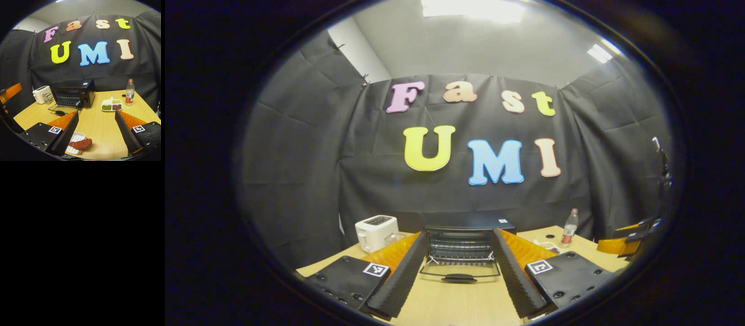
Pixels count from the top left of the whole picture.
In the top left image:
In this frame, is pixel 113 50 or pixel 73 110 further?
pixel 113 50

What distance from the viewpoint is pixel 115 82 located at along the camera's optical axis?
0.703 m

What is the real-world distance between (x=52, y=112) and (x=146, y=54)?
1.177 meters

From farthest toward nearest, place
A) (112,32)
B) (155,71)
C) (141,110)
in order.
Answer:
1. (112,32)
2. (155,71)
3. (141,110)

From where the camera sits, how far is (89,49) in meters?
0.732

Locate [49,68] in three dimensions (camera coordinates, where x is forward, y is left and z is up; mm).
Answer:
(941, 442, 191)

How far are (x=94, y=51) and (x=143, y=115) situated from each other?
79.8 cm

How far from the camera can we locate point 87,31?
2.291 ft

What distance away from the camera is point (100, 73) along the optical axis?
29.32 inches

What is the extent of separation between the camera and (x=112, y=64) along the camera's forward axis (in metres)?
0.684

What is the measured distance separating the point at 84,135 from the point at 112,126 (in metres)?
0.155

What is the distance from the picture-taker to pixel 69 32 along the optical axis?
76.4 centimetres

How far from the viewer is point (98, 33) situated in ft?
2.170

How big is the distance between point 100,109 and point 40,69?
40.37 inches

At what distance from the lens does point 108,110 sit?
40.9 centimetres

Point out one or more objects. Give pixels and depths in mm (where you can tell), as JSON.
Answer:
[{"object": "white toaster", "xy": [40, 95], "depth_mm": 671}, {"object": "small white ribbed tray", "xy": [75, 140]}, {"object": "wooden table", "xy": [99, 125], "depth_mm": 311}, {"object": "black electric oven", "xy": [74, 92]}, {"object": "plastic bottle", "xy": [130, 92], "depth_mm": 377}]

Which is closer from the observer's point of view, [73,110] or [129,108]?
[129,108]

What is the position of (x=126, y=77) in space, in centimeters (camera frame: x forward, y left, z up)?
(65.3, -48.3, 3.4)
